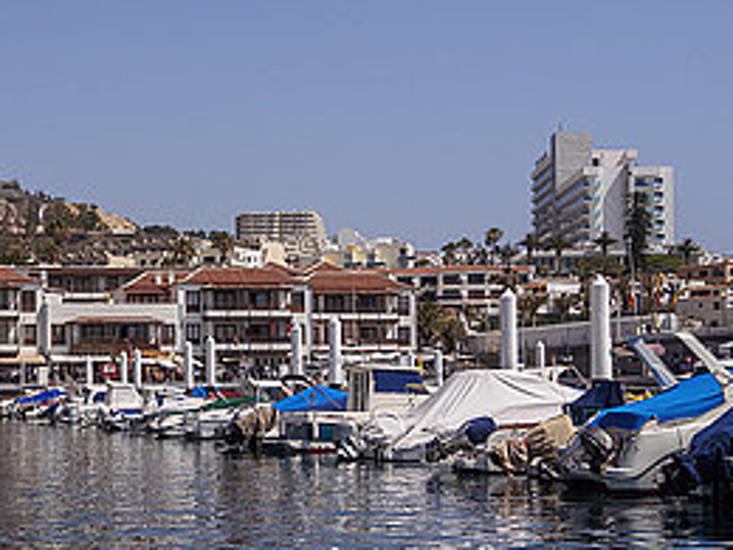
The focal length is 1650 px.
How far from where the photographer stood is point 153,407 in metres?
72.9

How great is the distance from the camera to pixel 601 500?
117 ft

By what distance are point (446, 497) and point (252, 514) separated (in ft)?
16.8

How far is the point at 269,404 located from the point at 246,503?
77.0ft

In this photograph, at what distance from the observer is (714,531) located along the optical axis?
98.4 feet

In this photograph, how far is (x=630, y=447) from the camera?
35.9m

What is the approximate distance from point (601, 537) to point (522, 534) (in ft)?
4.41

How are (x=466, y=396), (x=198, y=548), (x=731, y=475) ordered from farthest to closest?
(x=466, y=396) → (x=731, y=475) → (x=198, y=548)

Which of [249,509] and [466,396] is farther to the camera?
[466,396]

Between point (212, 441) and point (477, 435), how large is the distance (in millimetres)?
21330

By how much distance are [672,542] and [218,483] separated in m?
16.8

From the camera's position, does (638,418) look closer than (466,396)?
Yes

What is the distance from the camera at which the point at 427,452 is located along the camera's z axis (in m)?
46.2

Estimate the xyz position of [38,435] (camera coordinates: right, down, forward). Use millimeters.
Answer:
(-14276, 7008, 71590)

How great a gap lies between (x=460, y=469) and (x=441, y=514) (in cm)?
897

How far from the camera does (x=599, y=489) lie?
36.9m

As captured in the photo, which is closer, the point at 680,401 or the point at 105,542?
the point at 105,542

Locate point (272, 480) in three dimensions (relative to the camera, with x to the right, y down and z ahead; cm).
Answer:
(-247, 533, 4330)

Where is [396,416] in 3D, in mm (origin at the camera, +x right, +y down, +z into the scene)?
(918, 4515, 53888)

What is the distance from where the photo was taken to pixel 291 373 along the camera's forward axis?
80103mm

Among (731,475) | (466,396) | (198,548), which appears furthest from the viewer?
(466,396)

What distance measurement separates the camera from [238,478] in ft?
146

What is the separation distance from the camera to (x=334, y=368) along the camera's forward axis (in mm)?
66843
